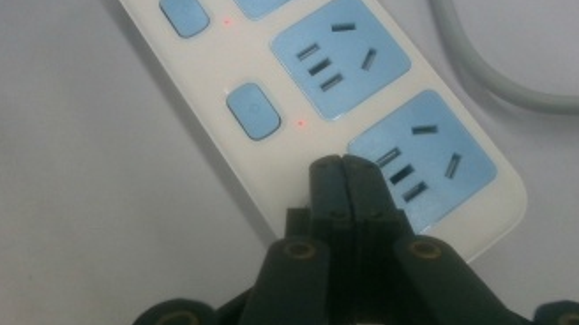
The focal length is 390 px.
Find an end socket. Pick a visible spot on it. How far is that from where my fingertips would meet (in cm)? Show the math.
Where the fingertips would meet: at (336, 184), depth ≈ 11.2 cm
End socket: at (422, 163), depth ≈ 11.6 cm
Forward = object depth - fingertip depth = 11.6 - 11.2 = 0.4 cm
Right of the fingertips ≈ 2.6 cm
Down from the fingertips ≈ -0.6 cm
Distance = √(forward² + right² + down²) = √(0.4² + 2.6² + (-0.6)²) = 2.7 cm
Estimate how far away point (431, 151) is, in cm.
11.7
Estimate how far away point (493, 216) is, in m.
0.11
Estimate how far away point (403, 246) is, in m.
0.07
